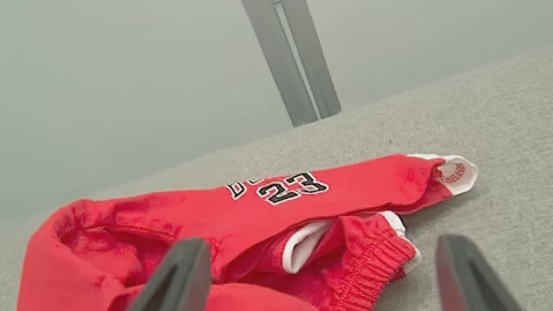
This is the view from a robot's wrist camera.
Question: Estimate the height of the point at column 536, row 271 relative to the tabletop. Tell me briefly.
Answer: It's 0 millimeters up.

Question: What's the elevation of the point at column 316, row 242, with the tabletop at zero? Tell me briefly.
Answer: It's 38 millimeters up.

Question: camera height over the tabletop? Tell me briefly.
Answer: It's 205 millimeters up.

